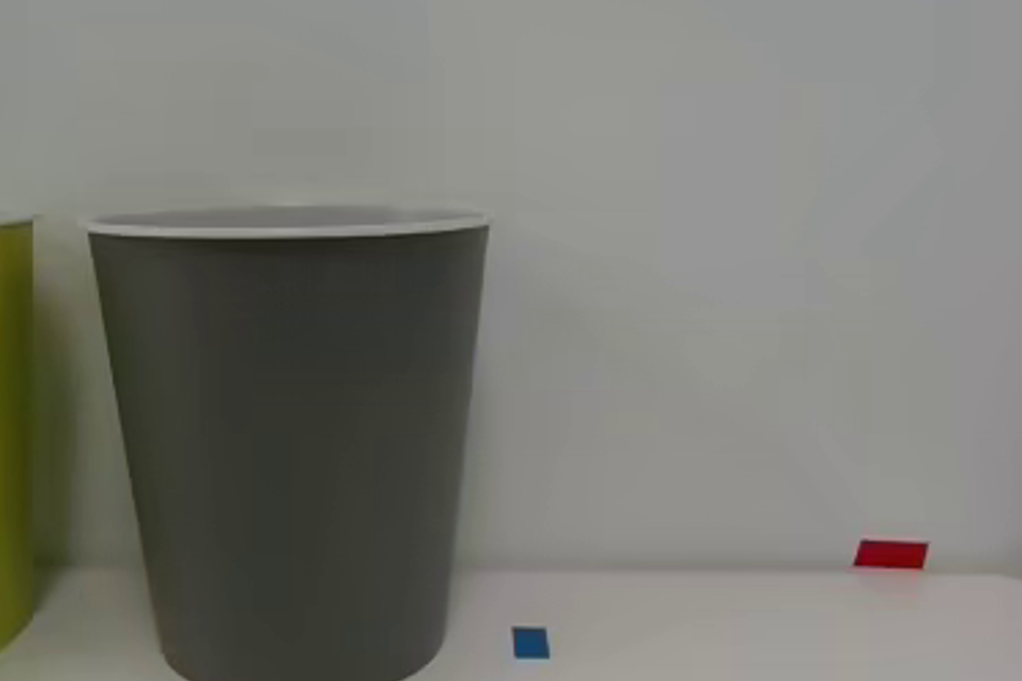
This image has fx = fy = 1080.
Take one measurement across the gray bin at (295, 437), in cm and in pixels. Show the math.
Real size ≈ 16.6 cm
Edges: (127, 454), (462, 454)
Size in the image = 462 - 127 = 335 px
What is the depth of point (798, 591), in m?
0.661
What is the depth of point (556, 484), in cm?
68.7
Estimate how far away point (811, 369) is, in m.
0.659
